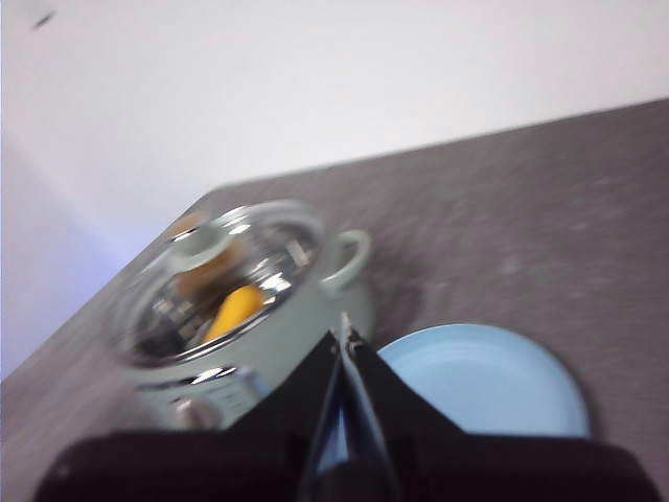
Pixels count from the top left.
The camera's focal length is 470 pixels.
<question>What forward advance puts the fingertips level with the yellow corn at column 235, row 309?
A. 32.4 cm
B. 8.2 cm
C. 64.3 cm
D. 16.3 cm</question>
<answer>A</answer>
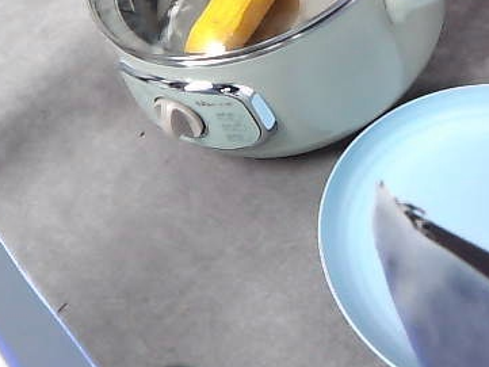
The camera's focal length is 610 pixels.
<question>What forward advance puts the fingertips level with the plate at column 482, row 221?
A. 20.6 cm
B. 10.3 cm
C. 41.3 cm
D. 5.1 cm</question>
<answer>A</answer>
